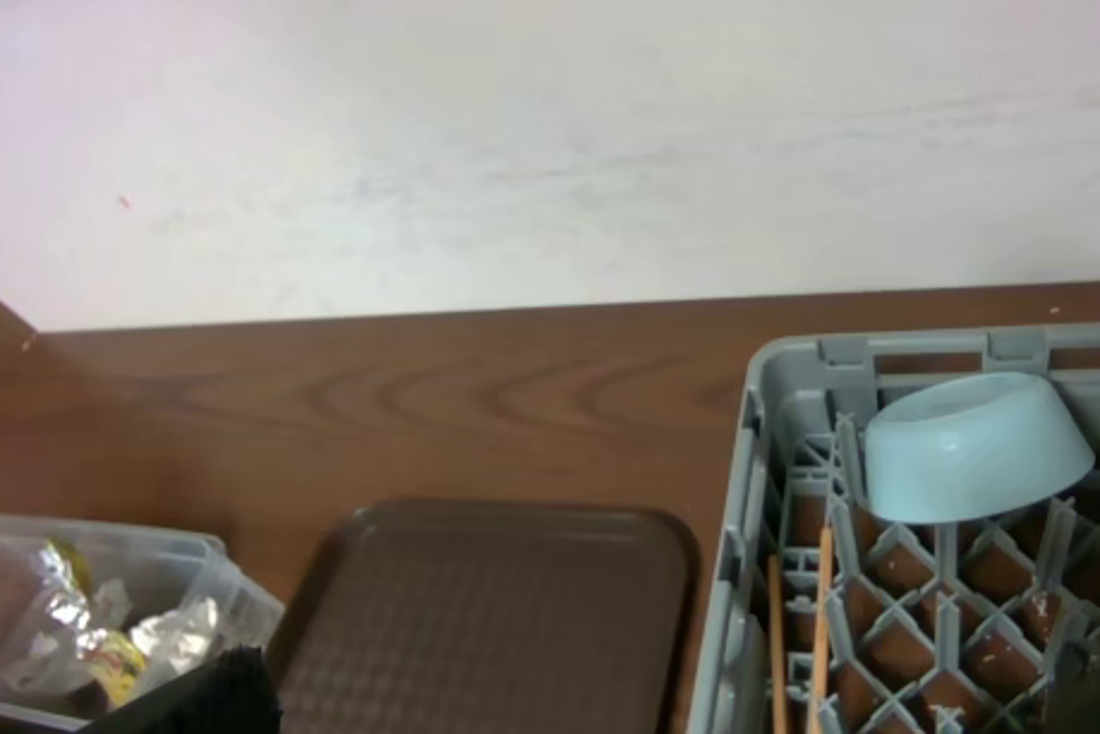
the bowl at 978,452 span across: 10.4 cm
